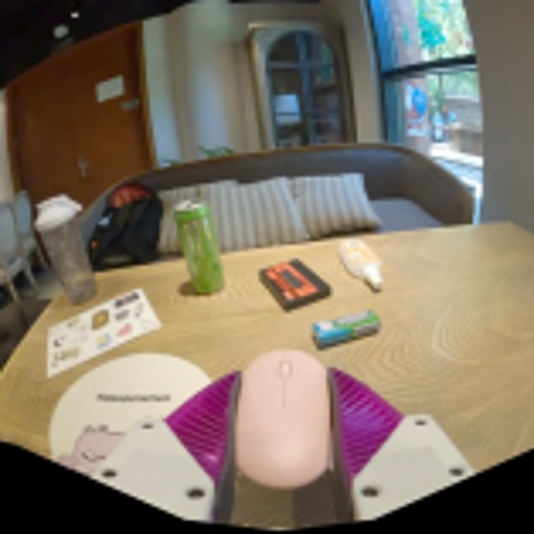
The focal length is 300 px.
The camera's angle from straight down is 63°.
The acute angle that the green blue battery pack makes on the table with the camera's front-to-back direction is 88°.
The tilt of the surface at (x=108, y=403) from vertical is 90°.
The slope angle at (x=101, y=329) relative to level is 1°.
